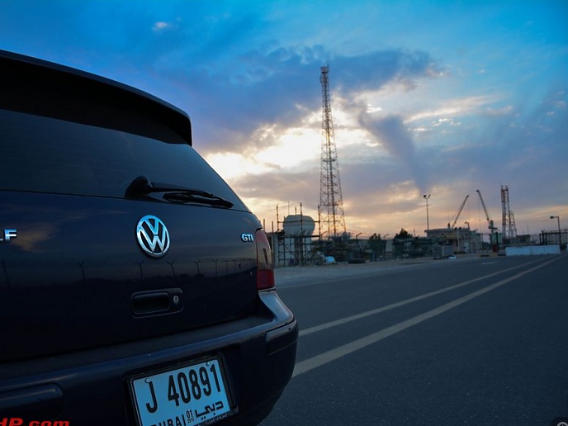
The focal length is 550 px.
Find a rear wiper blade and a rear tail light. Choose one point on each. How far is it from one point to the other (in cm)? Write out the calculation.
Rear wiper blade: at (173, 192), depth ≈ 174.9 cm
Rear tail light: at (264, 262), depth ≈ 202.4 cm
Offset across the image ≈ 38.6 cm
Depth offset = 202.4 − 174.9 = 27.5 cm
Straight-line distance = √(offset across the image² + depth offset²) = √(38.6² + 27.5²) = 47.4 cm
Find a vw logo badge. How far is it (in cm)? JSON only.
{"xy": [153, 236], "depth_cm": 159.6}
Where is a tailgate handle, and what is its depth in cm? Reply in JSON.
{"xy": [156, 302], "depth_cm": 158.7}
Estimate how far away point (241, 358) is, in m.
1.702
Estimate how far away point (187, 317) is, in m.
1.674
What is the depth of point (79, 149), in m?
1.620
